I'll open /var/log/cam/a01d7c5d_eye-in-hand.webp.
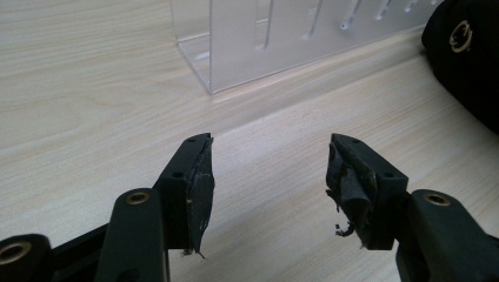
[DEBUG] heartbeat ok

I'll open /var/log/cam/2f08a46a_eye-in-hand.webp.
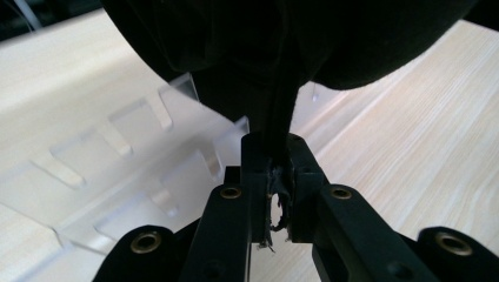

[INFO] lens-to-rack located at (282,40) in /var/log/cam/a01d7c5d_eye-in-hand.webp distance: 0.174 meters
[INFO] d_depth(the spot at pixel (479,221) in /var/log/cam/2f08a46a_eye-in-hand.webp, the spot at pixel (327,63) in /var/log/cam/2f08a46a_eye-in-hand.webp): 0.126 meters
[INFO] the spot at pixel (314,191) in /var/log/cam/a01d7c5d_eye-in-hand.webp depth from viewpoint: 0.152 meters
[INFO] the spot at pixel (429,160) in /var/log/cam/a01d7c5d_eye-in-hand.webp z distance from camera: 0.176 meters
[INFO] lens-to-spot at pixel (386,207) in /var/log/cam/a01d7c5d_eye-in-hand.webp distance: 0.073 meters
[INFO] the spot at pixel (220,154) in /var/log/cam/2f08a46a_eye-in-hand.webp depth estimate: 0.173 meters
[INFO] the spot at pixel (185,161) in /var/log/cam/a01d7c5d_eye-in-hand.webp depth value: 0.081 meters
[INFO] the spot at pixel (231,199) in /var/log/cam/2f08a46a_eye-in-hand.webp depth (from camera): 0.071 meters
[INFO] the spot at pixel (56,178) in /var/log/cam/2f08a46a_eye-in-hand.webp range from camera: 0.171 meters
